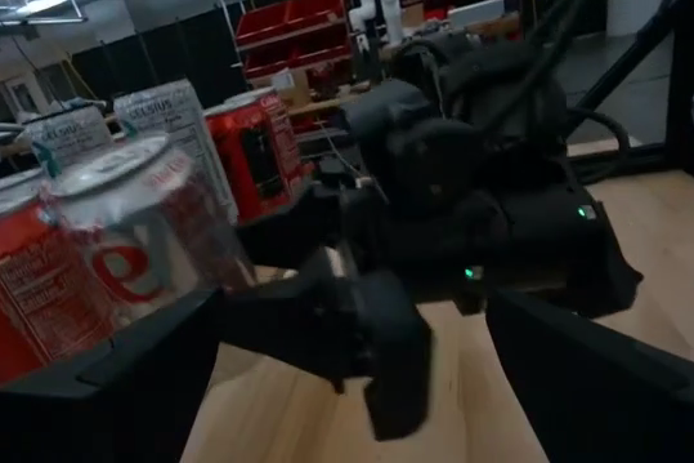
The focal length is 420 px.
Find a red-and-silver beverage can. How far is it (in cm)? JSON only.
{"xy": [140, 212], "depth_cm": 16.4}
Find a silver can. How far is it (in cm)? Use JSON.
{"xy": [23, 179], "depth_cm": 27.5}
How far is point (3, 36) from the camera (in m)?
4.755
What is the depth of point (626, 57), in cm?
57.6
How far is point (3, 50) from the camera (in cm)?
479.4
